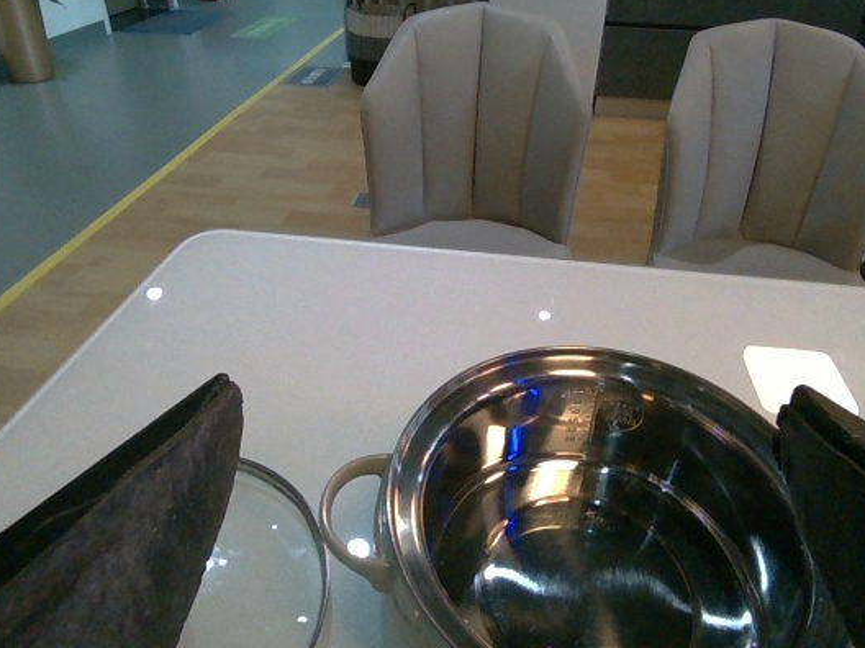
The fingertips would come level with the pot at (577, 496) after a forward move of 224 millimeters.
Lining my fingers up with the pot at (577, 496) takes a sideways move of 80 millimeters right.
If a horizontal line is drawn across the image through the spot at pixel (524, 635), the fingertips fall above it.
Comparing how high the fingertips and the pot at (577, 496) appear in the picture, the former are higher.
